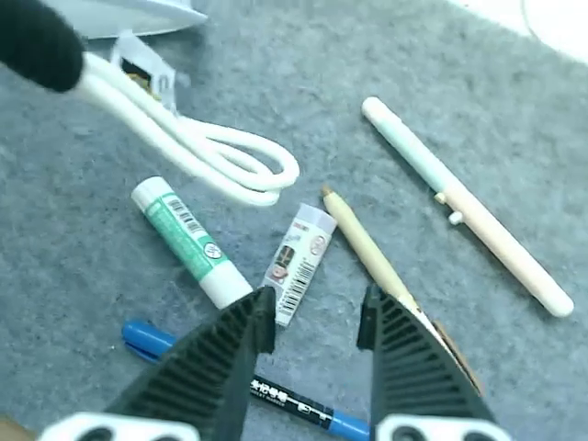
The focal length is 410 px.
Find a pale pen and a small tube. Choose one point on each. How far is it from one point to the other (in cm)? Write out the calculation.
Pale pen: pixel (469, 211), depth: about 20.6 cm
Small tube: pixel (299, 262), depth: about 20.2 cm
Difference in the image plane: about 8.8 cm
Depth difference = 20.6 - 20.2 = 0.4 cm
Total distance = sqrt(difference in the image plane^2 + depth difference^2) = sqrt(8.8^2 + 0.4^2) = 8.8 cm
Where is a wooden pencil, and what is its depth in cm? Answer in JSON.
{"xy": [368, 243], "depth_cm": 21.0}
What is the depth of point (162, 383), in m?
0.086
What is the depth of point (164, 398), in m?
0.082
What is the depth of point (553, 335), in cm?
20.2
